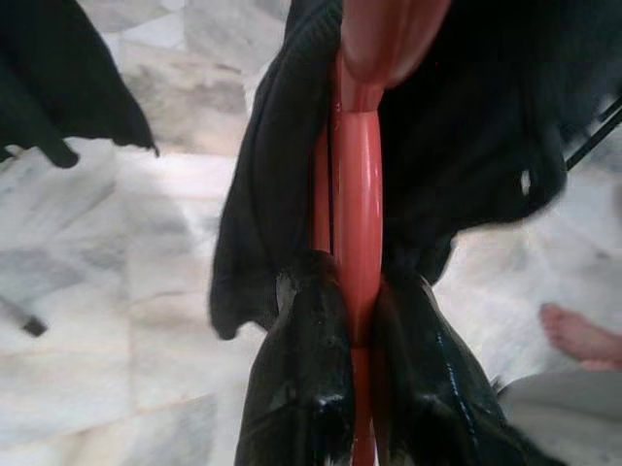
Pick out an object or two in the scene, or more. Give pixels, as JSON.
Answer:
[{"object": "red hanger", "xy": [358, 234]}]

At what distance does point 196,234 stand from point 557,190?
0.786 meters

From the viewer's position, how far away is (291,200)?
0.130 meters

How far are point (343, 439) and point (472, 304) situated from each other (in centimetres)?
86.5

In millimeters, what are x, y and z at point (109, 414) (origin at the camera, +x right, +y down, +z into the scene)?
(-348, 304, 661)

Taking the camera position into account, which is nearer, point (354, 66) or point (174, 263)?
point (354, 66)

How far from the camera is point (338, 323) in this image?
7.0 cm

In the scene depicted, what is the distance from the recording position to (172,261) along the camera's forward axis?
796 mm

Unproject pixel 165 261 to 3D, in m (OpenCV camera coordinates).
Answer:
(-0.303, 0.056, 0.795)

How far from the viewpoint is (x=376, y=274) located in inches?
3.11

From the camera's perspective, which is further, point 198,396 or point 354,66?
point 198,396

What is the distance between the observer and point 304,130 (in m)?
0.110

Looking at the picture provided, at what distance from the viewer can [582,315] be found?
0.871 metres

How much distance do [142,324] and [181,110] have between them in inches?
20.65

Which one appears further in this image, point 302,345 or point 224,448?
point 224,448

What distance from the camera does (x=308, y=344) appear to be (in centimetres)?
6.4

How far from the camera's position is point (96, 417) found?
0.657 m

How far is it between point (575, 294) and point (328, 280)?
3.304 feet
